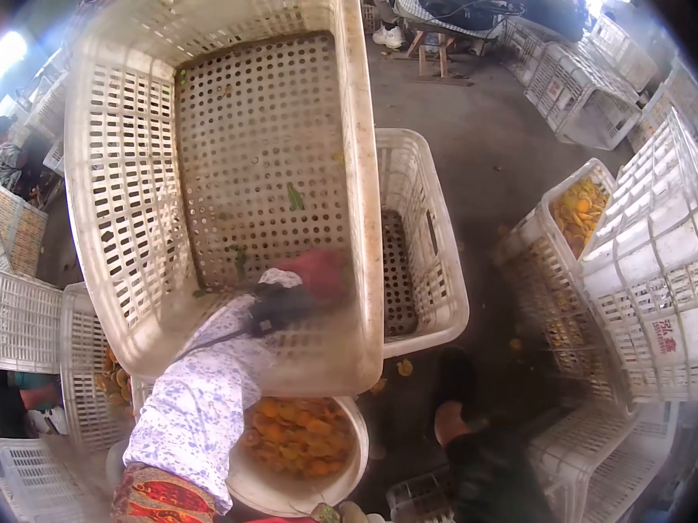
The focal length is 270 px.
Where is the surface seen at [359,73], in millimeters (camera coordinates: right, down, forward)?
(10, -143, 167)

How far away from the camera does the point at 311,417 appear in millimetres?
420

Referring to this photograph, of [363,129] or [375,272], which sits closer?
[363,129]

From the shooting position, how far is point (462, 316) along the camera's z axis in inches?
12.77

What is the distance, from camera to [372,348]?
243 mm

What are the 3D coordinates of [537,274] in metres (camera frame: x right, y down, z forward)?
(0.388, 0.022, 0.453)

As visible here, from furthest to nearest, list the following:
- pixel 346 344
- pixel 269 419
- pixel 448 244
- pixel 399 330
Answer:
pixel 399 330 → pixel 269 419 → pixel 448 244 → pixel 346 344

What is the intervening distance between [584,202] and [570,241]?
0.358ft

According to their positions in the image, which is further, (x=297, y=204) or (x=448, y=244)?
(x=297, y=204)

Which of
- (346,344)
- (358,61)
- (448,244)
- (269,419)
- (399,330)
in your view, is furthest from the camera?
(399,330)

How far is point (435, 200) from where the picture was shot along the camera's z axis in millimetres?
383

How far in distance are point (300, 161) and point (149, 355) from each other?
0.40 metres

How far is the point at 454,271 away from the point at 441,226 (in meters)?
0.07

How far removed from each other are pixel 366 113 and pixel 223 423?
273mm

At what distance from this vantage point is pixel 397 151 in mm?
476

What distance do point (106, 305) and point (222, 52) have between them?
0.47 metres

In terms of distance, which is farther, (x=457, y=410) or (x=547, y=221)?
(x=457, y=410)

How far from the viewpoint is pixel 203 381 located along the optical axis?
188 mm

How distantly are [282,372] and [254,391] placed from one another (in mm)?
52

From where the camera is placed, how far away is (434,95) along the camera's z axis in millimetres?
833

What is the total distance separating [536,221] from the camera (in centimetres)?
39.6

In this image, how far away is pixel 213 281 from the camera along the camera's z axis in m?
0.50

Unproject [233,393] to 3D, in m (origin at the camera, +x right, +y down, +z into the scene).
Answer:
(-0.103, 0.119, 0.205)
